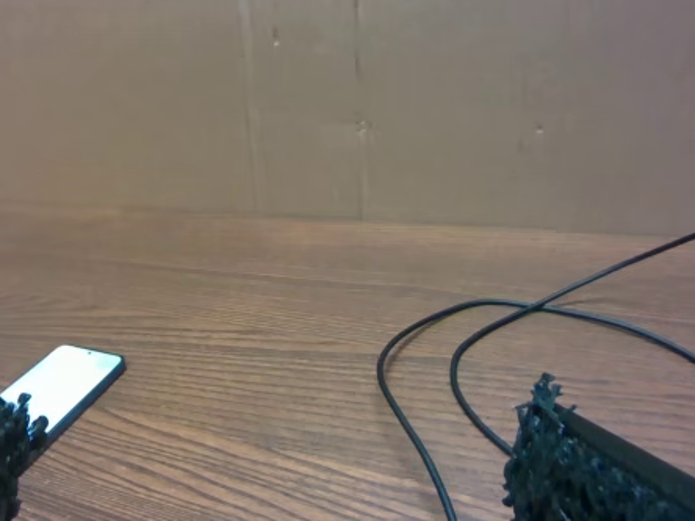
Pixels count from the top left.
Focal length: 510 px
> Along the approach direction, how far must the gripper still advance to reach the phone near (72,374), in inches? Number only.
10.2
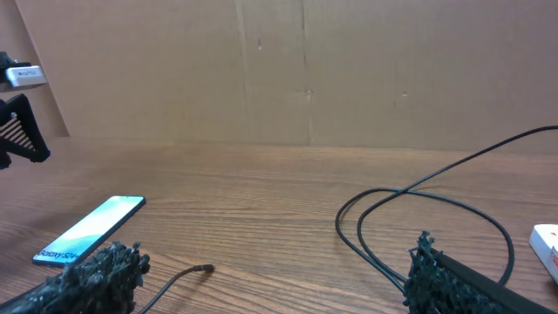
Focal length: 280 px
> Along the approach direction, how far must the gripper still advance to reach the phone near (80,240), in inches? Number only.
9.8
